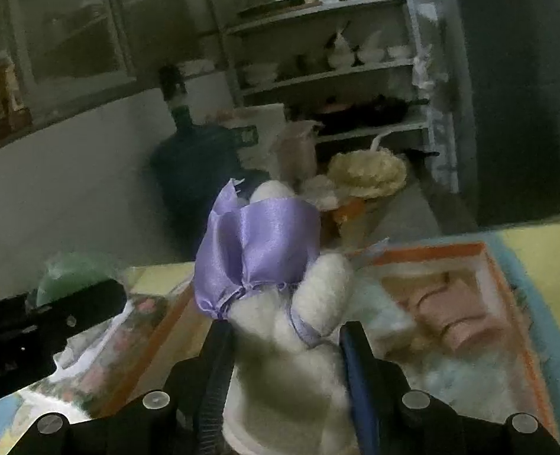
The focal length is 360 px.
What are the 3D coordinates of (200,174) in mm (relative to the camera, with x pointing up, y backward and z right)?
(150, -1021, -226)

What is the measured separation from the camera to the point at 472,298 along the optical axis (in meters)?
0.250

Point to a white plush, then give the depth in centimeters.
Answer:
[292,381], 10.4 centimeters

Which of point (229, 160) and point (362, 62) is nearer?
point (229, 160)

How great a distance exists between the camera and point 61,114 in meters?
0.706

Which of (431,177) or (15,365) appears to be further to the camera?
(431,177)

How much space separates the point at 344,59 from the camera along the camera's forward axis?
5.630ft

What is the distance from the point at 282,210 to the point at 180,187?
3.189 ft

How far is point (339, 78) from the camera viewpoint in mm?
1964

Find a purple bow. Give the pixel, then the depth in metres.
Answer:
[259,254], 0.124 metres

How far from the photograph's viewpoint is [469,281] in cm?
30.9

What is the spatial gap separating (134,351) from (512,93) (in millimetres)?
1876

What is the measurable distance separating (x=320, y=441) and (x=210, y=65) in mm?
1788

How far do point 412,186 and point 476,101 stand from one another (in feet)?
2.316

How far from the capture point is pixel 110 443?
0.195 ft

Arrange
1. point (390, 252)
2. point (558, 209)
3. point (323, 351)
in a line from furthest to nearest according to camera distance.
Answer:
point (558, 209) > point (390, 252) > point (323, 351)

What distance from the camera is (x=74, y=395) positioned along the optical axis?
0.219 metres

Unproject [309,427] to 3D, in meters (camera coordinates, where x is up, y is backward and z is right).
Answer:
(-0.061, -0.100, 0.009)

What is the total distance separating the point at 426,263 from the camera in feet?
1.088
